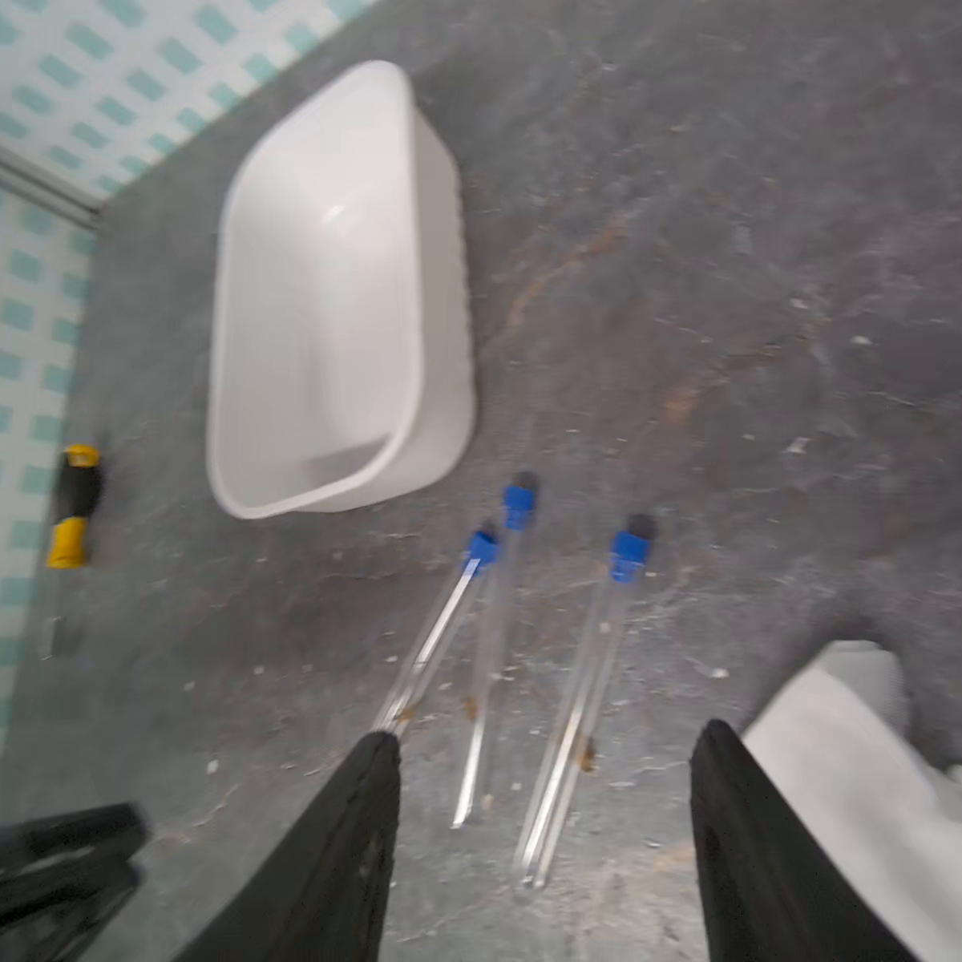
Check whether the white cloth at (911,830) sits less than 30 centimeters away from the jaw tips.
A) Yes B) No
A
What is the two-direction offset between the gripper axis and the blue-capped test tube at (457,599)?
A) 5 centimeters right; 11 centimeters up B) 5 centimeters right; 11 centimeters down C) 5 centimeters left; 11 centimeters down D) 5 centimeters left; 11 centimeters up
C
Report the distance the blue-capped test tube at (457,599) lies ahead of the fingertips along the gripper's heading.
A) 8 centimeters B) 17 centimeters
B
